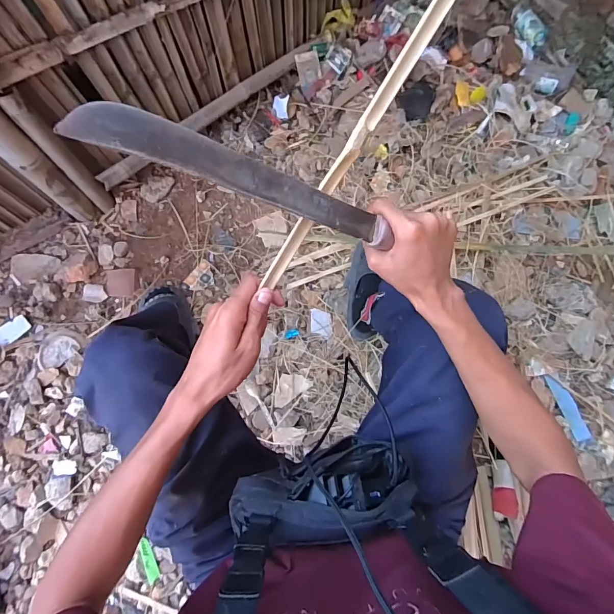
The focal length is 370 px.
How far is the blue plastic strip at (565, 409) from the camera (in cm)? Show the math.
Edge pixels: (548, 374), (584, 443)
Actual size ≈ 20.7 cm
Size in the image = √((584 - 548)² + (443 - 374)²) = 78 px
Distance = focal length · actual size / size in the image = 370 · 20.7 / 78 = 98.2 cm
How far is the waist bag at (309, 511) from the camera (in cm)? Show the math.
Edge pixels: (232, 526), (408, 469)
Actual size ≈ 23.4 cm
Size in the image = √((408 - 232)² + (526 - 469)²) = 185 px
Distance = focal length · actual size / size in the image = 370 · 23.4 / 185 = 46.8 cm
